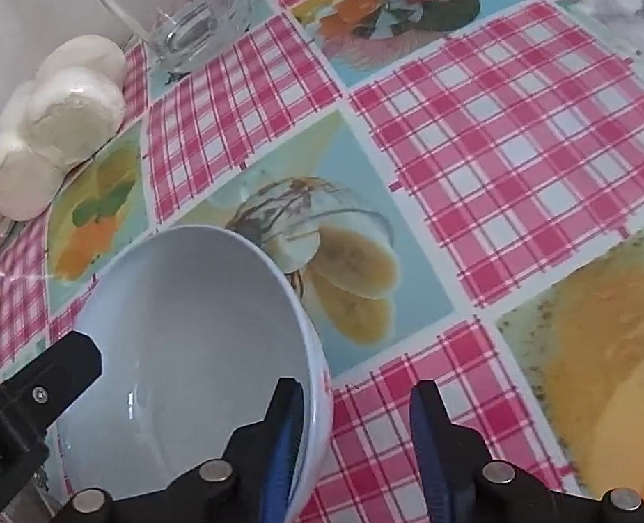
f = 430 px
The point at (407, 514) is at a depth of 0.124 meters.
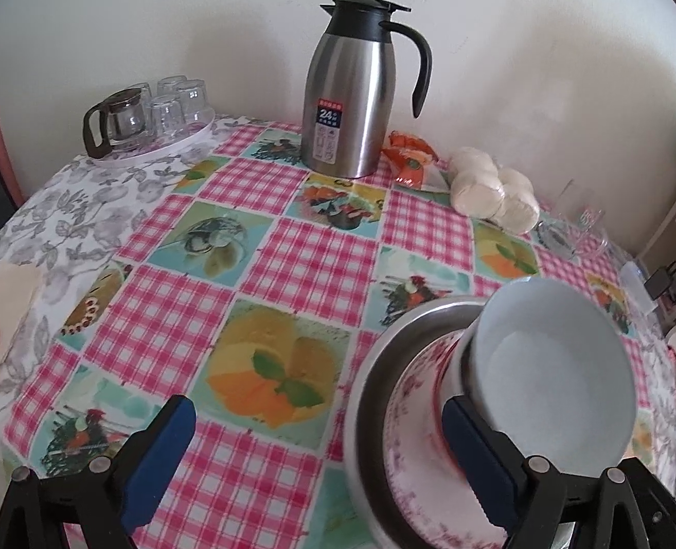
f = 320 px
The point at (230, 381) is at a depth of 0.238 meters.
